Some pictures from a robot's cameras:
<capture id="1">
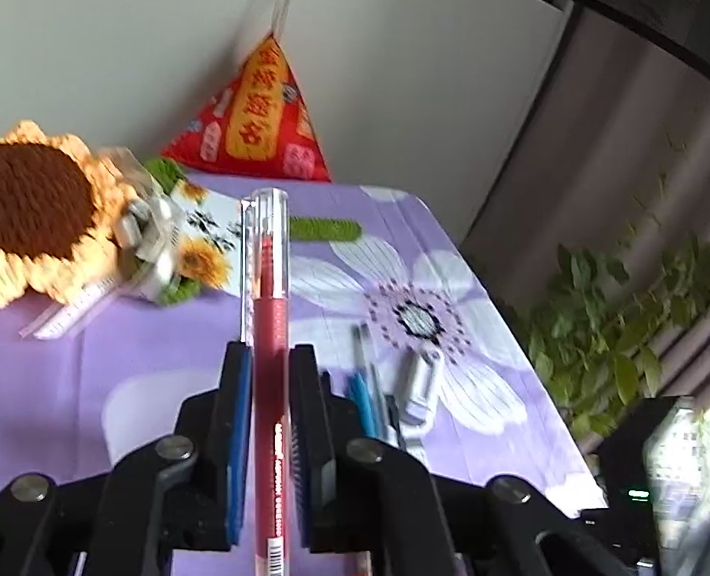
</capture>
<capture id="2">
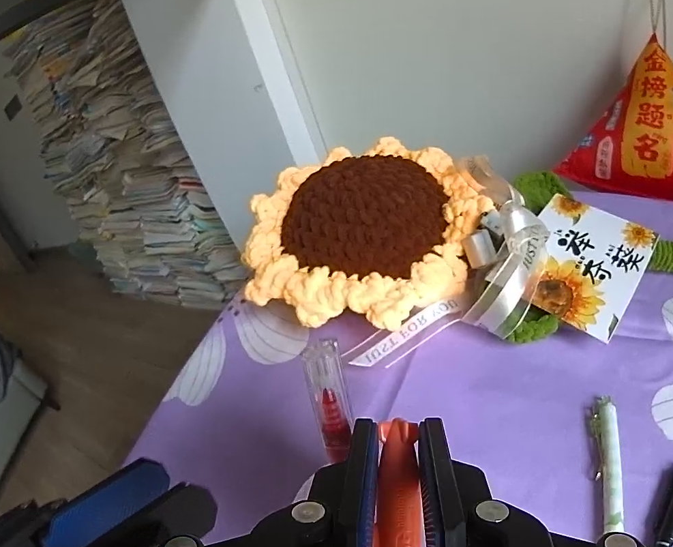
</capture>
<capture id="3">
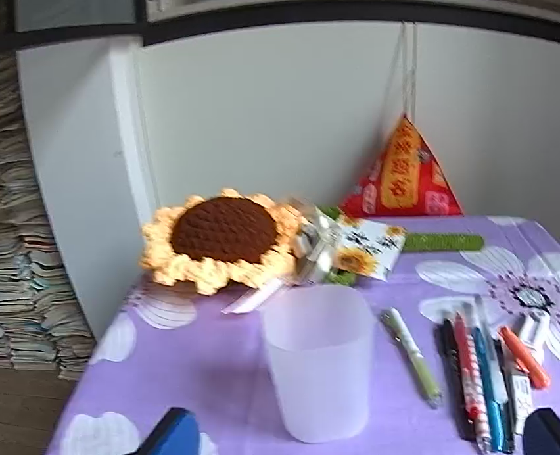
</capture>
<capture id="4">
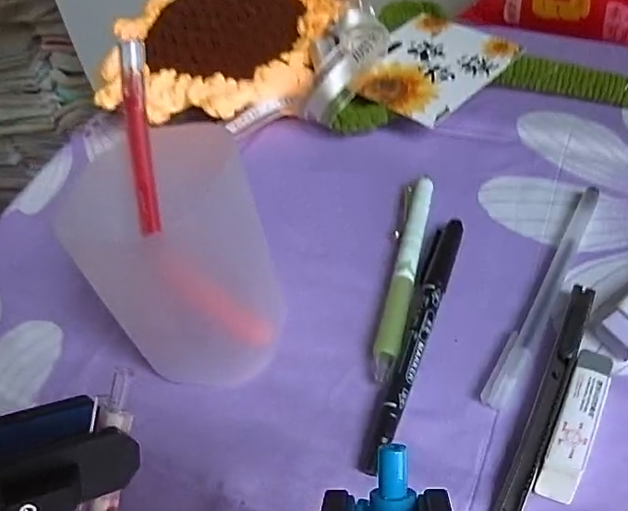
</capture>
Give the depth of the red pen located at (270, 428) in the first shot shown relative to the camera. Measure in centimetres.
12.0 cm

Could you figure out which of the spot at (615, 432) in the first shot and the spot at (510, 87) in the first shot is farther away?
the spot at (510, 87) in the first shot

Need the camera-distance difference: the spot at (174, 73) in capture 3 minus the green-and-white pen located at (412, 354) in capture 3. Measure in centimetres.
40.0 cm

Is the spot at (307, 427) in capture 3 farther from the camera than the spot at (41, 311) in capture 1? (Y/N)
N

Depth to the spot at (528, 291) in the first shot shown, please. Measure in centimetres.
97.9 cm

